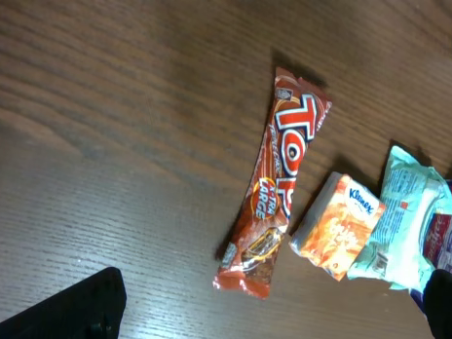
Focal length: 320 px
**Question:** In image coordinates where y increases downward, which object has the bigger y value: the orange packet at pixel column 340, row 220 or the red snack packet at pixel column 301, row 106?
**Answer:** the orange packet

**Question:** If the image were mistakenly rotated a full 360 degrees, which side of centre would the orange packet at pixel column 340, row 220 land on, left or right?
**Answer:** right

**Question:** Moving the red snack packet at pixel column 301, row 106 the greatest distance sideways to touch a side border, which border, right or left, would it touch?
**Answer:** left

